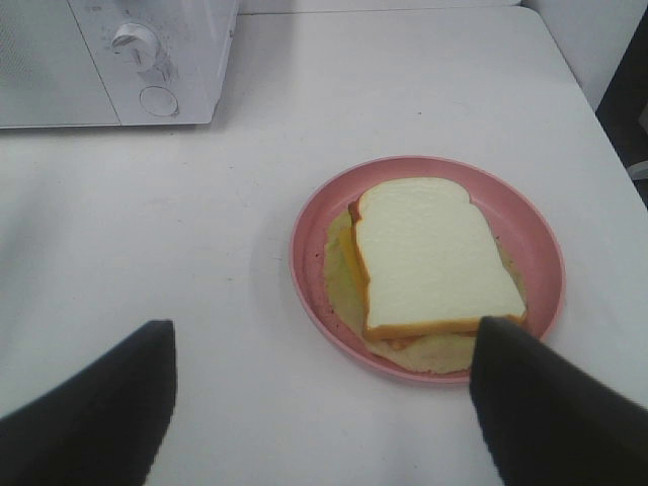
The gripper tips — how far from the sandwich at [431, 258]?
10.0 in

Relative to where the hand is now, is the white microwave at [182, 60] left or right?
Left

How far sideways must you move the gripper to be aligned with the round pink plate at [313, 229]?
Left 0.1 in

How far is the white microwave at [182, 60] beyond where the jaws currently end, along the gripper axis?
15.2 in

In the gripper frame, what's the up/down move from the current aim to the white microwave at [182, 60]?
Up 1.8 in

